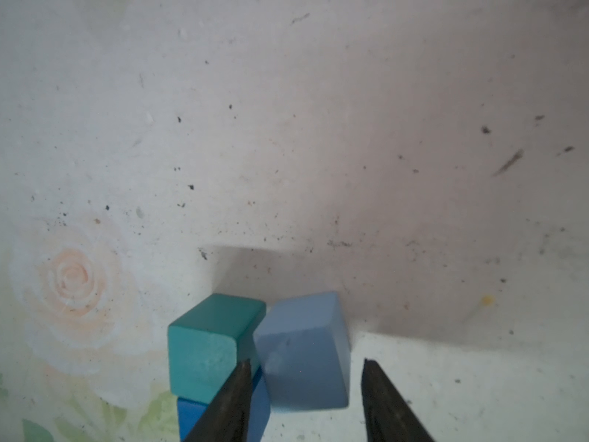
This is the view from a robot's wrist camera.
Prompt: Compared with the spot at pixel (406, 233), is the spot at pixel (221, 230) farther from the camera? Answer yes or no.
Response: Yes

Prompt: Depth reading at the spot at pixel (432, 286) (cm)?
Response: Roughly 9.9 cm from the viewpoint.

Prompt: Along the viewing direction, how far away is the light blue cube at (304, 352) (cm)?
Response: 8.5 cm from the camera.

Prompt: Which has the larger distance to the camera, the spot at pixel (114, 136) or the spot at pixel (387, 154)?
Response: That's the spot at pixel (114, 136).

